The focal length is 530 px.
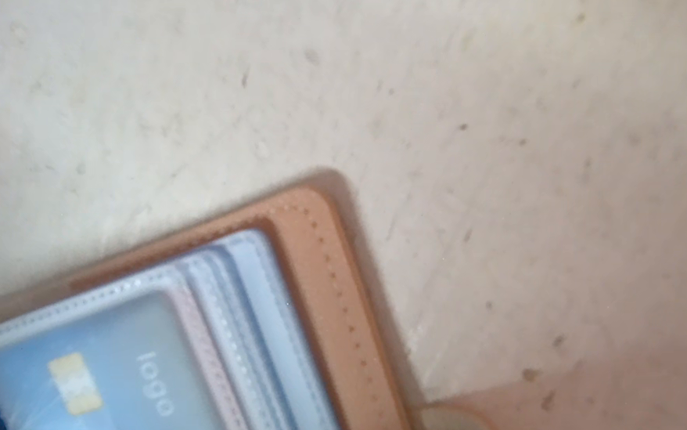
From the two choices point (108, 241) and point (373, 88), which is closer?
point (373, 88)

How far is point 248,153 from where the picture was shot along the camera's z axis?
0.298 ft

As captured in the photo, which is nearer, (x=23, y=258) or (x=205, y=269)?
(x=205, y=269)

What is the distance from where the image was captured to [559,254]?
0.259 ft

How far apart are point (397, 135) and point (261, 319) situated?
0.036m

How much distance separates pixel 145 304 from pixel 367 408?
0.138 feet

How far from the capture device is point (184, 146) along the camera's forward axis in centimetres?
9.4

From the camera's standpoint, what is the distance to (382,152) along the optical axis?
84mm

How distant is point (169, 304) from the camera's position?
0.089 metres

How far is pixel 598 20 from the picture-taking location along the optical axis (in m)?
0.073

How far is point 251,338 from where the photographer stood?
88mm

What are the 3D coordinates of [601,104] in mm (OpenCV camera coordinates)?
(35, -14, 74)

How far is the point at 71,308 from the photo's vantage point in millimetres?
94

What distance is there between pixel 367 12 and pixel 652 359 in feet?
0.212

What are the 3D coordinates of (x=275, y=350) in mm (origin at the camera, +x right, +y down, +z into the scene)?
(-12, 22, 88)

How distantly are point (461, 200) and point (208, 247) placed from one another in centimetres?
4.2

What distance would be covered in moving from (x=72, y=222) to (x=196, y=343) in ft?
0.124

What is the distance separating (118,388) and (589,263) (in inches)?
3.26

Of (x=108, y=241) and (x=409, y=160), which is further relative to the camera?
(x=108, y=241)

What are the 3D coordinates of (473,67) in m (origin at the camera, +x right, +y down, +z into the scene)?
(0.019, -0.020, 0.078)

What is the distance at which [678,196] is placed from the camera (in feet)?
0.240
